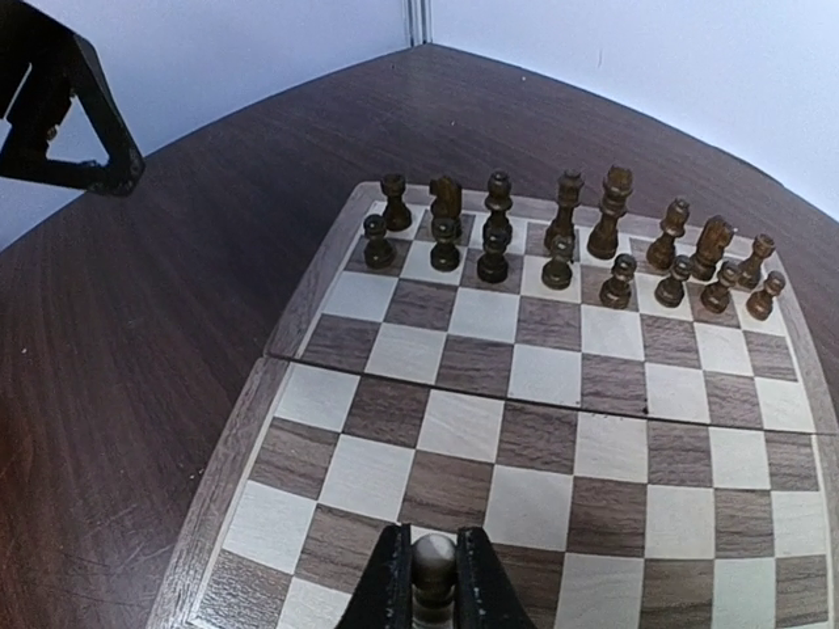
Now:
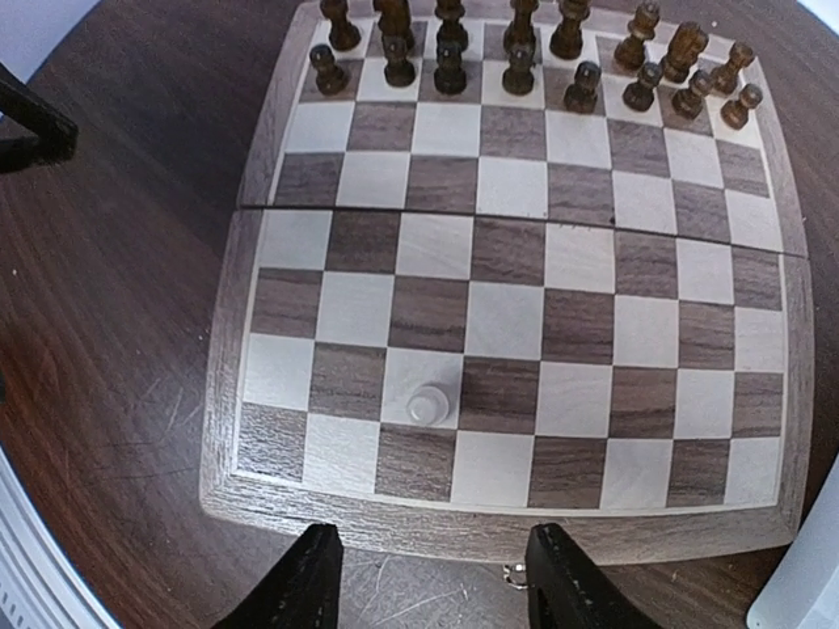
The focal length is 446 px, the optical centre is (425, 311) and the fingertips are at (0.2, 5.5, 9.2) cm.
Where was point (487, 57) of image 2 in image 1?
[528, 252]
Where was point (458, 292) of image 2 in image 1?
[481, 475]
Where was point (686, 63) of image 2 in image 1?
[713, 258]
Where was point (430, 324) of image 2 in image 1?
[447, 504]
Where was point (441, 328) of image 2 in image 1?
[458, 509]
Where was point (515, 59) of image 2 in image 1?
[557, 250]
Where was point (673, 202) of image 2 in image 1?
[705, 392]
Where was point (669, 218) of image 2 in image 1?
[701, 407]
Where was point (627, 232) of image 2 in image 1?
[660, 422]
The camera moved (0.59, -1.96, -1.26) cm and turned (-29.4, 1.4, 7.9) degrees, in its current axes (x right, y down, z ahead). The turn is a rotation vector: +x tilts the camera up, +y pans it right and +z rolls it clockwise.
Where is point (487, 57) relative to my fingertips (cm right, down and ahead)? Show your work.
In image 1: (528, 252)
Lens distortion: too large to triangulate
Estimated depth ≈ 20.0 cm
Right of the camera ≈ 3.1 cm
Down from the camera ≈ -12.9 cm
Offset = (right, down, depth) - fingertips = (3.1, -12.9, 20.0) - (0.2, 5.5, 9.2) = (2.9, -18.4, 10.8) cm
Is that point where the fingertips would close? no
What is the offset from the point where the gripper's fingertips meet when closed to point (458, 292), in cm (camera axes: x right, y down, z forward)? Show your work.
In image 1: (481, 475)
Lens distortion: too large to triangulate
Estimated depth ≈ 17.9 cm
Right of the camera = (x - centre x) × depth / focal length = (458 - 425) × 17.9 / 446 = 1.3 cm
Down from the camera = (y - centre y) × depth / focal length = (292 - 311) × 17.9 / 446 = -0.8 cm
Offset = (right, down, depth) - fingertips = (1.3, -0.8, 17.9) - (0.2, 5.5, 9.2) = (1.1, -6.3, 8.7) cm
Is that point where the fingertips would close? no
